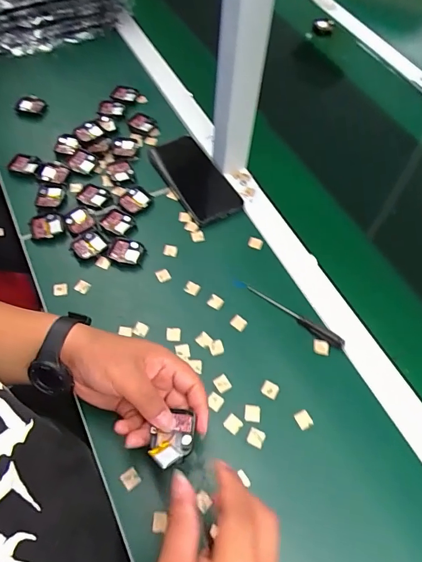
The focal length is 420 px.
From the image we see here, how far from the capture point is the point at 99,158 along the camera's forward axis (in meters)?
0.637

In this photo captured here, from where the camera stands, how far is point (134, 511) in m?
0.403

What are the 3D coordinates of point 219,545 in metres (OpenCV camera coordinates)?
(0.006, 0.172, 0.271)

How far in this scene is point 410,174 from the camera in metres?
0.791

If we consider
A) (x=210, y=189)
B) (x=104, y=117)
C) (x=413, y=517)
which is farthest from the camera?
(x=104, y=117)

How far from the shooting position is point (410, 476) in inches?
16.62

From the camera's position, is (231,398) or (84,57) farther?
(84,57)

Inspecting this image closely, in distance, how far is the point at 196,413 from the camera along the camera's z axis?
1.269 ft

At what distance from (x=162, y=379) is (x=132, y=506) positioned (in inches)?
5.12

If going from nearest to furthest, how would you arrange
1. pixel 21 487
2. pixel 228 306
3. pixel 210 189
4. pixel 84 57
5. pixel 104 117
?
pixel 21 487 < pixel 228 306 < pixel 210 189 < pixel 104 117 < pixel 84 57

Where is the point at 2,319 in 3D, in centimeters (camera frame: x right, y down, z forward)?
(-20.9, 3.9, 41.9)

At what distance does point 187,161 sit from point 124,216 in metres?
0.135

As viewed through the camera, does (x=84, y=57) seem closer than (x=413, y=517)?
No

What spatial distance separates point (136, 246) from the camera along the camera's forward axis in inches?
21.89

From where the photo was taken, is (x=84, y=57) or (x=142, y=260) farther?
(x=84, y=57)

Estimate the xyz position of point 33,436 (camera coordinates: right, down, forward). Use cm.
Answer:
(-14.6, 12.7, 34.3)

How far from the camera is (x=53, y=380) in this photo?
15.51 inches

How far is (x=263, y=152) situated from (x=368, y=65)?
43.5cm

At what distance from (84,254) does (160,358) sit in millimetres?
223

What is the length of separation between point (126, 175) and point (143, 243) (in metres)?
0.129

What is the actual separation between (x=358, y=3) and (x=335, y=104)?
1.122 feet

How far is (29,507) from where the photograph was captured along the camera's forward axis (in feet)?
1.026

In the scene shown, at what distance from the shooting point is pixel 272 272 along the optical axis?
548 mm
